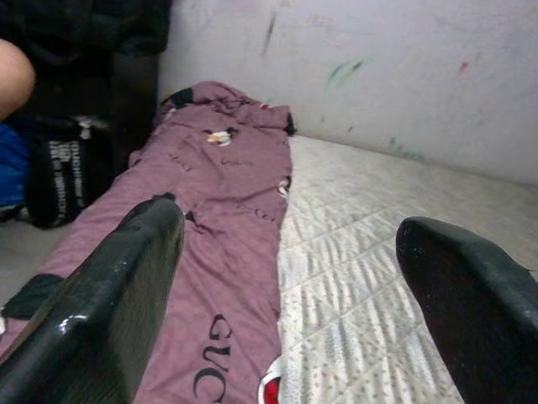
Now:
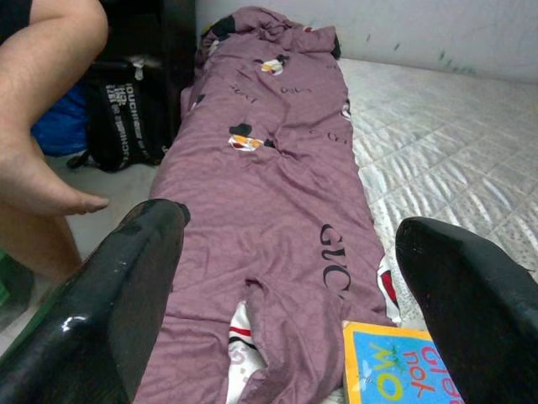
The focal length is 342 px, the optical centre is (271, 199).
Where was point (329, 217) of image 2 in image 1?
[228, 305]
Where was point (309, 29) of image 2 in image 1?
[266, 106]
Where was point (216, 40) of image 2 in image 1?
[173, 108]
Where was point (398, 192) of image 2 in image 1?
[319, 278]
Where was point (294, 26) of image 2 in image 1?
[252, 102]
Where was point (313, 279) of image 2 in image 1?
[181, 385]
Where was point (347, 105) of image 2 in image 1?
[286, 182]
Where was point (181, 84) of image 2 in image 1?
[130, 147]
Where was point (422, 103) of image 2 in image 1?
[367, 184]
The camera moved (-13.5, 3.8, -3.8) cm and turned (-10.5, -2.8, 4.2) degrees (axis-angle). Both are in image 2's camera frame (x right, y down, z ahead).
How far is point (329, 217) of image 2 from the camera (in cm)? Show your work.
Match in image 1: (228, 305)
Lens distortion: small
With the camera's turn undone = (228, 305) rotated by (10.5, 2.8, -4.2) degrees = (252, 241)
Parallax in x = 252 − 329 = -77 px
Pixels from centre = 252 − 271 = -19 px
Depth = (focal length × move right − pixels from centre × move ahead) ÷ parallax = (342 × (-13.5) − (-19) × (-3.8)) ÷ (-77) = (-4617 − 72.2) ÷ (-77) = -4689.2 ÷ (-77) = 60.9 cm
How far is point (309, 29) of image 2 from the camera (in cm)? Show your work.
Match in image 1: (266, 106)
Lens distortion: small
With the camera's turn undone = (266, 106) rotated by (10.5, 2.8, -4.2) degrees = (273, 34)
Parallax in x = 273 − 309 = -36 px
Pixels from centre = 273 − 271 = 2 px
Depth = (focal length × move right − pixels from centre × move ahead) ÷ parallax = (342 × (-13.5) − 2 × (-3.8)) ÷ (-36) = (-4617 − (-7.6)) ÷ (-36) = -4609.4 ÷ (-36) = 128.0 cm
